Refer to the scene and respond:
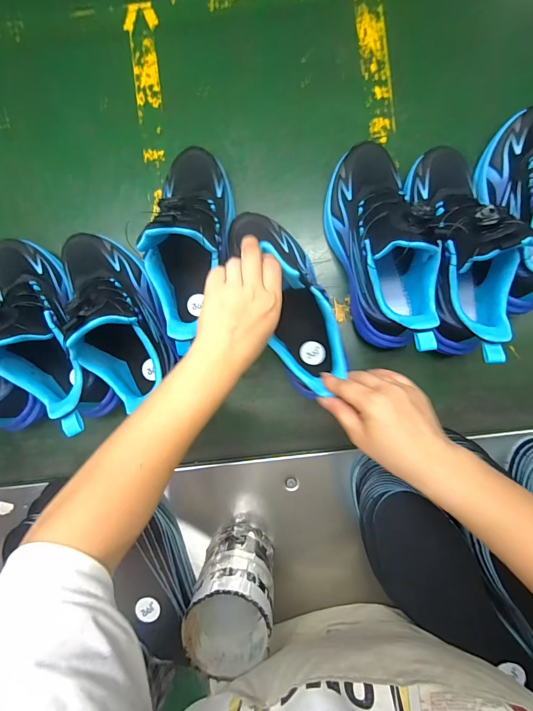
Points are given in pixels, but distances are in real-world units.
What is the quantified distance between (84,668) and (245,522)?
0.271 metres

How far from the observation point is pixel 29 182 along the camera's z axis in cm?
46.9

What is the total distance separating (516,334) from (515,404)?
89 millimetres

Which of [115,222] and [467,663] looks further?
[115,222]

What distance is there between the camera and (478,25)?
1.522 ft

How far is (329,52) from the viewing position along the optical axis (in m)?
0.467

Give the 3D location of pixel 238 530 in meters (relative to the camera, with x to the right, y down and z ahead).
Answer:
(-0.034, 0.210, 0.427)

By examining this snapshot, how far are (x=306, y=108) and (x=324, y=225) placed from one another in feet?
0.521

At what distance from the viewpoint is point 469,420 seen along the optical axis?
1.515 ft

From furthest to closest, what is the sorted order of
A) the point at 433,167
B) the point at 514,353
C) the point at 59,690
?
1. the point at 514,353
2. the point at 433,167
3. the point at 59,690

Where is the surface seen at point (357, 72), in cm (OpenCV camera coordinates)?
(11.9, -37.1, 46.5)

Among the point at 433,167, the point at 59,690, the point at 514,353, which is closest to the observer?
the point at 59,690

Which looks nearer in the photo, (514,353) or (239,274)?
(239,274)

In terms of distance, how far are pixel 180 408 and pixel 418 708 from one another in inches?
9.26

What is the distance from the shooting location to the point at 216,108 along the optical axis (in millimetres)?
472

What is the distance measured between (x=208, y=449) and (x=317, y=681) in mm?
270

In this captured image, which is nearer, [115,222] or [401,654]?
[401,654]

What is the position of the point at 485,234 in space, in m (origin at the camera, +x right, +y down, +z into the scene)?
(0.203, -0.112, 0.329)

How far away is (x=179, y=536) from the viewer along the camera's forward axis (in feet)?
1.426

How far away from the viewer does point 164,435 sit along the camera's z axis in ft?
0.884

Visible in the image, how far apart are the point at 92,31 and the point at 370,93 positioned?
1.263ft

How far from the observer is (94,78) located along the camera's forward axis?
0.475m

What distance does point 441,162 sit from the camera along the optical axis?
413 millimetres
